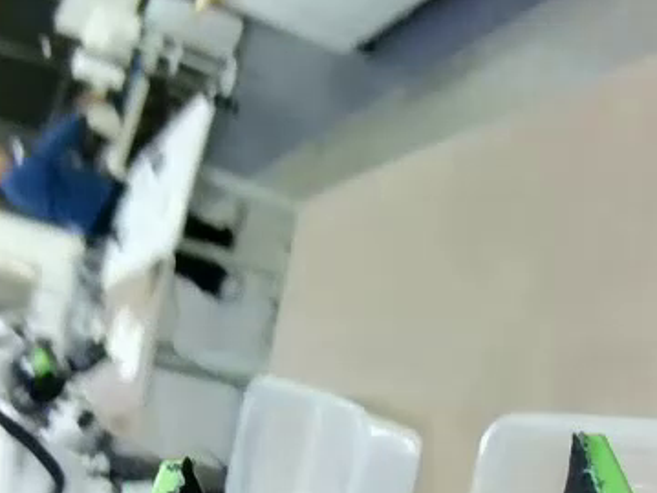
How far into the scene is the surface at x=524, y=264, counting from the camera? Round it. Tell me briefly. Approximately 2 feet.
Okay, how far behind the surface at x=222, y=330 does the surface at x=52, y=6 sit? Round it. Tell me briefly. The surface at x=52, y=6 is farther by 4 feet.
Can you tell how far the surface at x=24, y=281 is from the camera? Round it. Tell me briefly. Roughly 14 feet from the viewpoint.
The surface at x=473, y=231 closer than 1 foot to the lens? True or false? False
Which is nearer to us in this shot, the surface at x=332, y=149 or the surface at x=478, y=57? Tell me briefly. The surface at x=478, y=57 is nearer.
